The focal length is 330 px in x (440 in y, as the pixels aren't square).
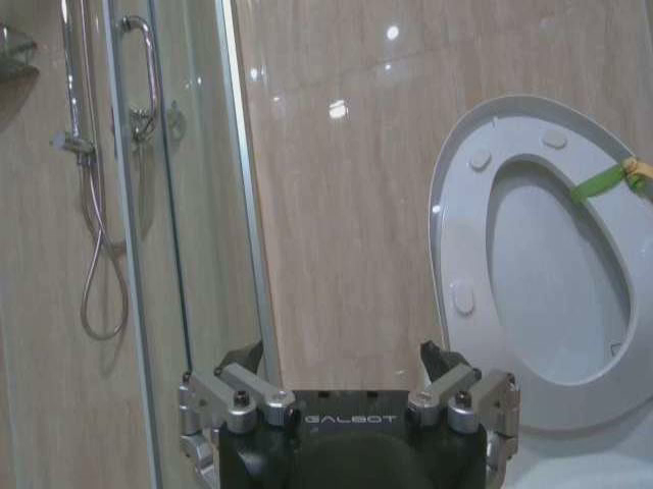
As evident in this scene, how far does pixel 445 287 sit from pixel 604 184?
29.9cm

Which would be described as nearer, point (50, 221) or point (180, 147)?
point (180, 147)

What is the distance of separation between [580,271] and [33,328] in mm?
1460

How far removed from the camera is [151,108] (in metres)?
0.557

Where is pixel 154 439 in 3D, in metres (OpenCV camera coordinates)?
(-0.232, 0.194, 0.447)

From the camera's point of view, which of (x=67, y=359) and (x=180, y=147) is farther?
(x=67, y=359)

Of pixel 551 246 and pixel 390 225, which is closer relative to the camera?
pixel 551 246

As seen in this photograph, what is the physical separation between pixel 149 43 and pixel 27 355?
957 mm

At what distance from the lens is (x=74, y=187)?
104.0cm

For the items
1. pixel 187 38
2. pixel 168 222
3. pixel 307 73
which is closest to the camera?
pixel 168 222

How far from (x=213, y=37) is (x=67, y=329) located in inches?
31.61

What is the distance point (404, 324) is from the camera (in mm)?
861

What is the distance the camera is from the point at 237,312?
774mm

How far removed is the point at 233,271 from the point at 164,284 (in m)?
0.285

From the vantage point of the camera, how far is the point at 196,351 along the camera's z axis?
0.557 meters

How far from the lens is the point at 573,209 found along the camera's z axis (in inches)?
23.29

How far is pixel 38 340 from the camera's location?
3.427ft

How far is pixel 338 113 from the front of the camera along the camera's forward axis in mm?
926

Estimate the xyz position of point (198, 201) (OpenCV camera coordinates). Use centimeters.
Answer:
(-25.9, -7.1, 67.4)

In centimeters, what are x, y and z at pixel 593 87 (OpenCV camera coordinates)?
(70.2, -31.7, 85.8)

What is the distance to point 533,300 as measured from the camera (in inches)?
23.18

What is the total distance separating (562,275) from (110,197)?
3.840 ft

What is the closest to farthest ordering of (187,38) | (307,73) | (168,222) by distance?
1. (168,222)
2. (187,38)
3. (307,73)
